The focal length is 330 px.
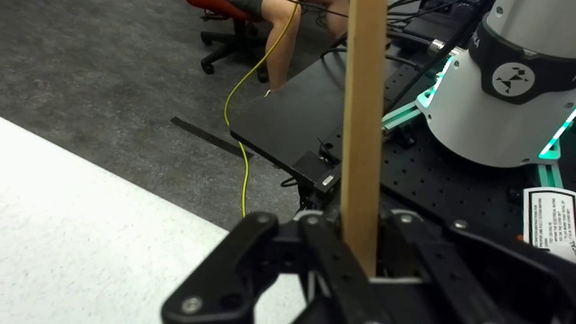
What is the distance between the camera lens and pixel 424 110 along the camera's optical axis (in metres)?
0.465

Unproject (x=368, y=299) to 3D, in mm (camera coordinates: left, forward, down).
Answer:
(-19, 78, 32)

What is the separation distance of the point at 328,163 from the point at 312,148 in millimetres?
34

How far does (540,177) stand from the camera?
0.401 metres

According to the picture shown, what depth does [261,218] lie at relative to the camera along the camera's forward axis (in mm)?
127

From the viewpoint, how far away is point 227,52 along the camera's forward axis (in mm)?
1899

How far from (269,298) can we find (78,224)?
186 mm

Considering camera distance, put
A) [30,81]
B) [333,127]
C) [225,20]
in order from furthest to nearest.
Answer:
[225,20] > [30,81] > [333,127]

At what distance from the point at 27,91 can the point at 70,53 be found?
36.8cm

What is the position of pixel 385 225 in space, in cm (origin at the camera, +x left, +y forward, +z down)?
(-3.9, 13.5, 2.6)

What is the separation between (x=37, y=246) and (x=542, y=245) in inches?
18.43

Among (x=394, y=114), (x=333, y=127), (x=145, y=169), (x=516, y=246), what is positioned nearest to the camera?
(x=516, y=246)

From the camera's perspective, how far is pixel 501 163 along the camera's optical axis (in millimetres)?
403

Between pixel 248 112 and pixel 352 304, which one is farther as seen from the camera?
pixel 248 112

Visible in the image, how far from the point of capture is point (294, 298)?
0.263 metres

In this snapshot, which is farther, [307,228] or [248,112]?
[248,112]

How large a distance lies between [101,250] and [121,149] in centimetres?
133.2

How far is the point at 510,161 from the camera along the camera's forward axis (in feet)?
1.317

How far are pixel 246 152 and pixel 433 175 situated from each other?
113.5cm

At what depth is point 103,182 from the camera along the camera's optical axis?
33.2 centimetres

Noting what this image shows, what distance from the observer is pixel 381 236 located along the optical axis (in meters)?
0.141

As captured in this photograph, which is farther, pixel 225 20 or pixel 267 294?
pixel 225 20

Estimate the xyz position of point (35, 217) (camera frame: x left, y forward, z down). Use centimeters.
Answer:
(23.1, 30.2, 5.0)
